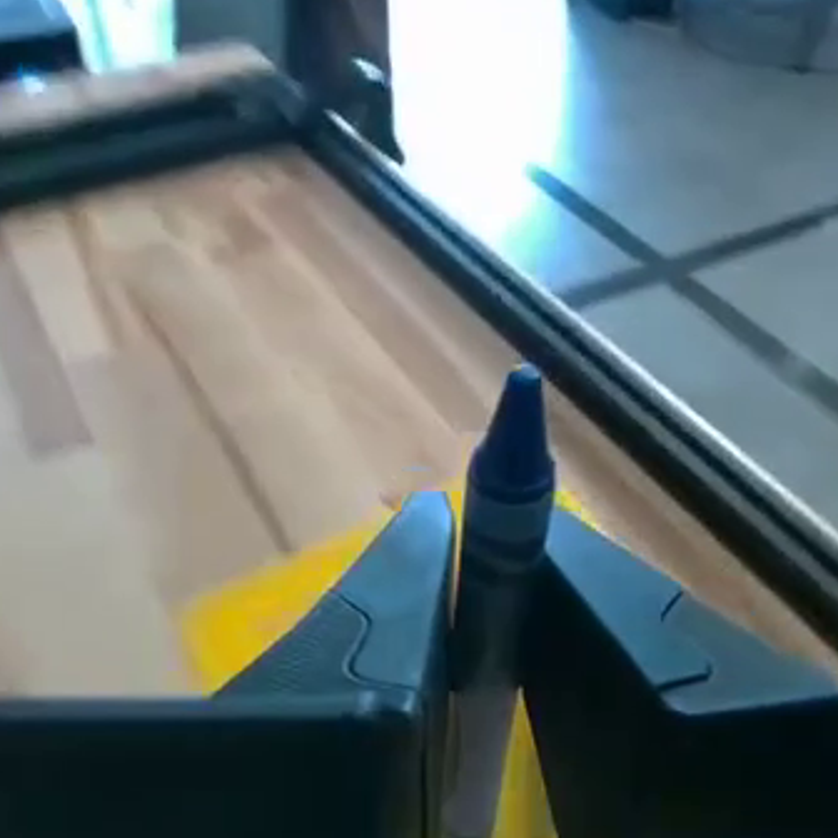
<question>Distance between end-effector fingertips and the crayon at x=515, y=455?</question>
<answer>roughly 1.2 in</answer>
